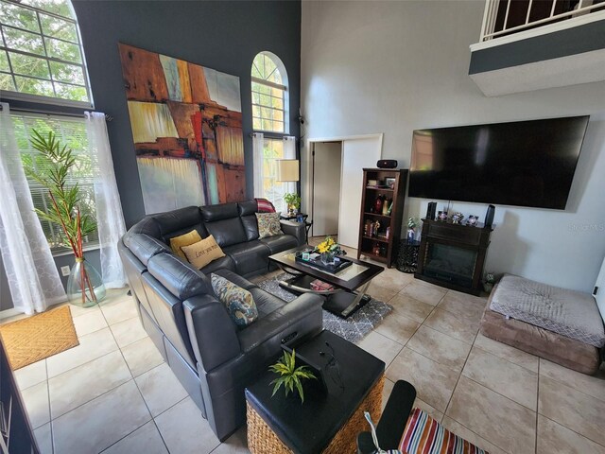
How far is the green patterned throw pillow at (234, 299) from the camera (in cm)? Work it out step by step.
Endpoints: (213, 273), (248, 324)
Real size ~ 38.8 cm
Size in the image = sqrt((248 - 213)**2 + (324 - 273)**2) = 62 px
Focal length ~ 250 px
Distance from the camera = focal length * real size / size in the image = 250 * 38.8 / 62 = 156.5 cm
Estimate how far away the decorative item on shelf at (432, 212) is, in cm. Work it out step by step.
Endpoints: (433, 201), (430, 220)
Real size ~ 23.9 cm
Size in the image = sqrt((433 - 430)**2 + (220 - 201)**2) = 19 px
Distance from the camera = focal length * real size / size in the image = 250 * 23.9 / 19 = 314.5 cm
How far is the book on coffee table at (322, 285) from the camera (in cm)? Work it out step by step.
Endpoints: (310, 282), (333, 291)
Real size ~ 26.3 cm
Size in the image = sqrt((333 - 310)**2 + (291 - 282)**2) = 25 px
Distance from the camera = focal length * real size / size in the image = 250 * 26.3 / 25 = 263.0 cm
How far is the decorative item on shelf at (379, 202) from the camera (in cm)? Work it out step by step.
Endpoints: (380, 194), (377, 214)
Real size ~ 31.4 cm
Size in the image = sqrt((380 - 377)**2 + (214 - 194)**2) = 20 px
Distance from the camera = focal length * real size / size in the image = 250 * 31.4 / 20 = 392.5 cm
